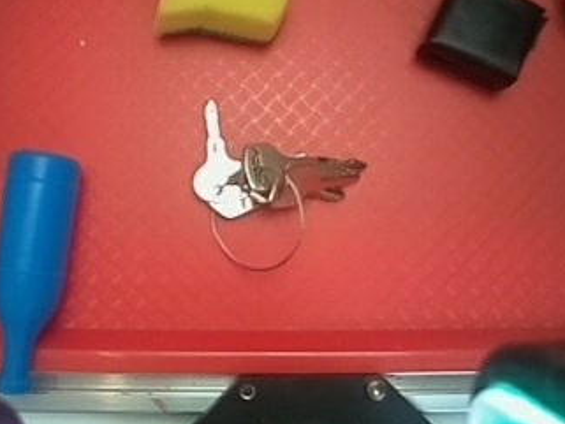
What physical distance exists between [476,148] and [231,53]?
0.136 m

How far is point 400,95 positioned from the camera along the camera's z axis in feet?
0.993

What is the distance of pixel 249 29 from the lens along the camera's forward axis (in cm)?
28.9

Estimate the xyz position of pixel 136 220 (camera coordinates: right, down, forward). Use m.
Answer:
(-0.073, 0.004, 0.290)

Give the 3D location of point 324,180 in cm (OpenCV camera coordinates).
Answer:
(2.1, -1.6, 29.4)

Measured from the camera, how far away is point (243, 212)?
29.0 cm

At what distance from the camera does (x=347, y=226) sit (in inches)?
11.64

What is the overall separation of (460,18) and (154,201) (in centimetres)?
17.6

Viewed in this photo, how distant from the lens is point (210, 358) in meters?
0.271

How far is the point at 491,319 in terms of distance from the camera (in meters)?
0.295

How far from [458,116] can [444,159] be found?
0.024 m

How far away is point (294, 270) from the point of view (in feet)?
0.959

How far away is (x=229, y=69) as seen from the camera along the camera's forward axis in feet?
0.982

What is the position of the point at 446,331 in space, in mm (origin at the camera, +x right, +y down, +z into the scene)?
(82, 60, 291)

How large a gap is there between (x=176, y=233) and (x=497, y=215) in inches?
6.45

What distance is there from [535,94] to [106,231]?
0.234 metres

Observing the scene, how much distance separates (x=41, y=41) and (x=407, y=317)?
0.773 ft

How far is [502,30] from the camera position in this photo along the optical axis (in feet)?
0.937
